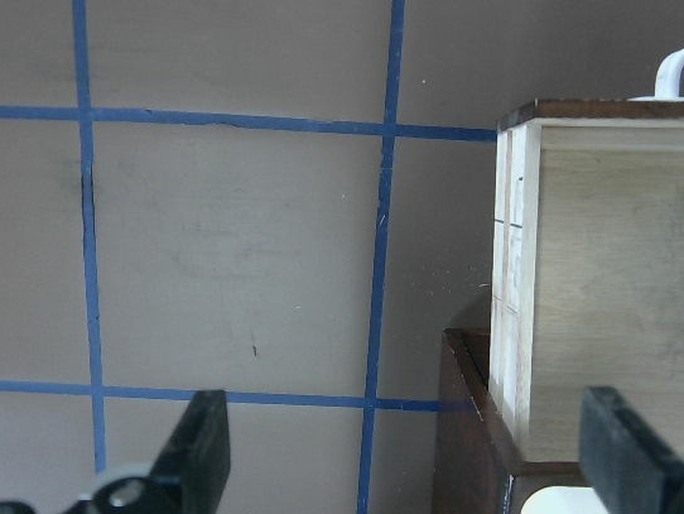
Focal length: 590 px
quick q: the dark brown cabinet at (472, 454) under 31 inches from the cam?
Yes
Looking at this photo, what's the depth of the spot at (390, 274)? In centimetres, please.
49.2 centimetres
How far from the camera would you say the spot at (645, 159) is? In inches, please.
14.1 inches
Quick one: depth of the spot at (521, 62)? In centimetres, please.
45.1 centimetres
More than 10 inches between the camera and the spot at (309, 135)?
Yes
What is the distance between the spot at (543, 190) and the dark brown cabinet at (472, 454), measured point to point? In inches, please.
6.9 inches
